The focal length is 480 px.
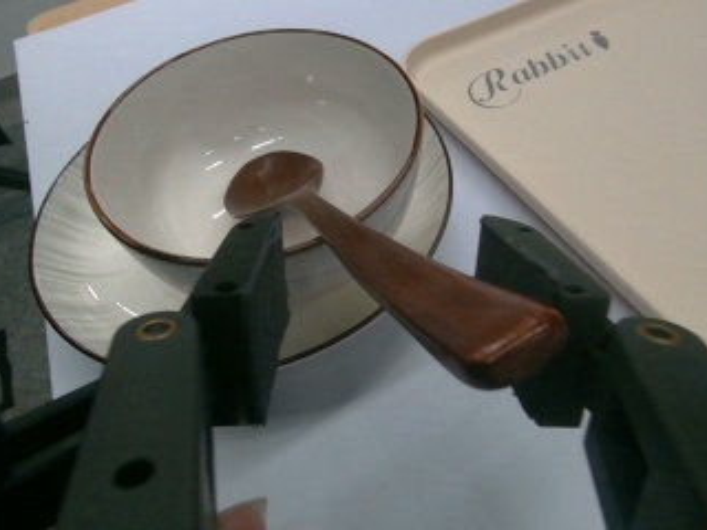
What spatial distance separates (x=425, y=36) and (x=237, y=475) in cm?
28.6

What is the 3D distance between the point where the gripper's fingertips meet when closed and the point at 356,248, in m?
0.007

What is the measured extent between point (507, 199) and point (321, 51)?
0.356ft

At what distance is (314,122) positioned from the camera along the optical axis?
20.5 centimetres

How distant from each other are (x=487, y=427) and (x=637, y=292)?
0.08 m

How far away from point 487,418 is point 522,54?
227mm

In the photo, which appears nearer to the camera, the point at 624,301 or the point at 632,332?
the point at 632,332

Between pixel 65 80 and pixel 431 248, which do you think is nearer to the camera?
pixel 431 248

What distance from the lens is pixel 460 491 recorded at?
156 mm

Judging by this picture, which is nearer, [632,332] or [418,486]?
[632,332]

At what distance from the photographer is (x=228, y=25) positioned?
356 millimetres

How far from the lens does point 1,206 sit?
1.27m

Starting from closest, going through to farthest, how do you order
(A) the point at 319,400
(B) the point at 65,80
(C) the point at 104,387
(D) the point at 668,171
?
(C) the point at 104,387, (A) the point at 319,400, (D) the point at 668,171, (B) the point at 65,80

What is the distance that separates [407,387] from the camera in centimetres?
17.8

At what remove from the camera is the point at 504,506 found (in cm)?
15.2

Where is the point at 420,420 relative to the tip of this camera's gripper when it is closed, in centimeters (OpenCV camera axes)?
(2.0, 6.0, 6.3)

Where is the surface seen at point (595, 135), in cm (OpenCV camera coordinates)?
(12.3, -6.6, 24.4)

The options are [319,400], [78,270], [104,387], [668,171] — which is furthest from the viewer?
[668,171]

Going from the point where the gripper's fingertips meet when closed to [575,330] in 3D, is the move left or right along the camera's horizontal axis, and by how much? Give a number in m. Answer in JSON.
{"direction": "right", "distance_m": 0.033}

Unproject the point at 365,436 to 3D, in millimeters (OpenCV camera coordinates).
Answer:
(4, 61, 169)

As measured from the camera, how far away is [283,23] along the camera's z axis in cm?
34.9

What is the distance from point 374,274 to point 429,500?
0.10 metres

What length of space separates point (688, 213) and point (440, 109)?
12.6cm

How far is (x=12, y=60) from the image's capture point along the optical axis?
58.74 inches

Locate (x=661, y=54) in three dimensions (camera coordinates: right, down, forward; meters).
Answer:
(0.178, -0.122, 0.276)

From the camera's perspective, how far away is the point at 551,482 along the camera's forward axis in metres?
0.15

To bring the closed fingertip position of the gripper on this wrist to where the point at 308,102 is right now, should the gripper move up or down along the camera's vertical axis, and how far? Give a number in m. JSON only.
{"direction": "up", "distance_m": 0.064}
